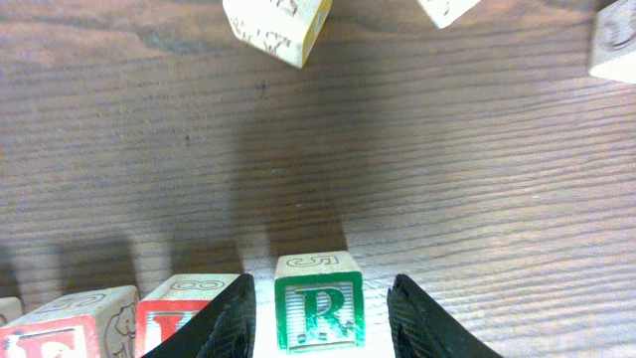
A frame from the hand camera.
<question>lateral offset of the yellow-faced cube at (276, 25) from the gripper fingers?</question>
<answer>Left: 14 millimeters</answer>
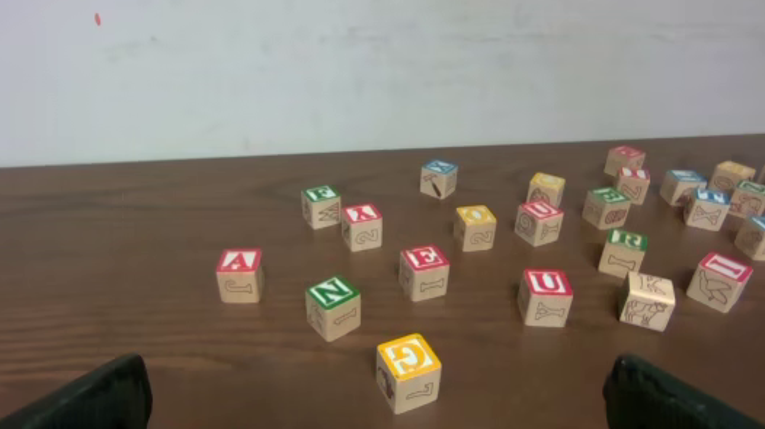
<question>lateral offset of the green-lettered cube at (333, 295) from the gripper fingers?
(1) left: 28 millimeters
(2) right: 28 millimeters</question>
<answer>(1)</answer>
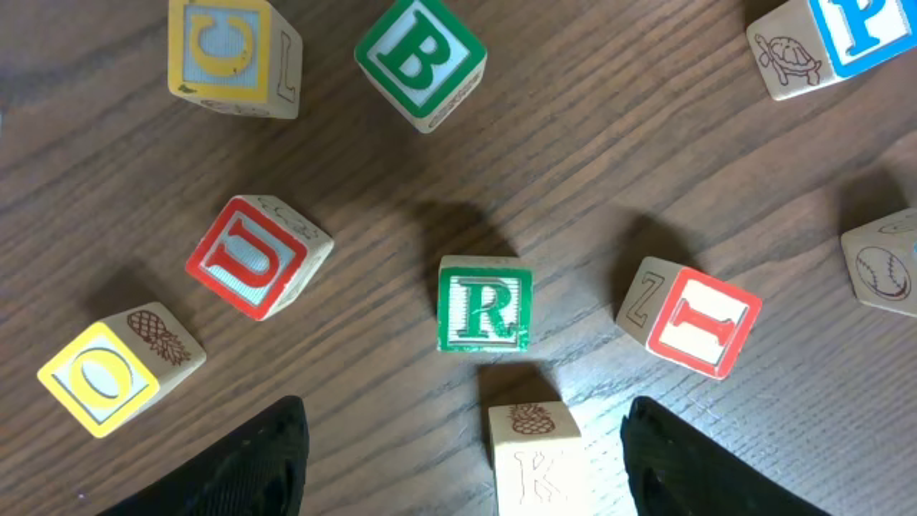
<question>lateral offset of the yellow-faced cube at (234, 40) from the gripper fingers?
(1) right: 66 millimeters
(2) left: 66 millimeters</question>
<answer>(2)</answer>
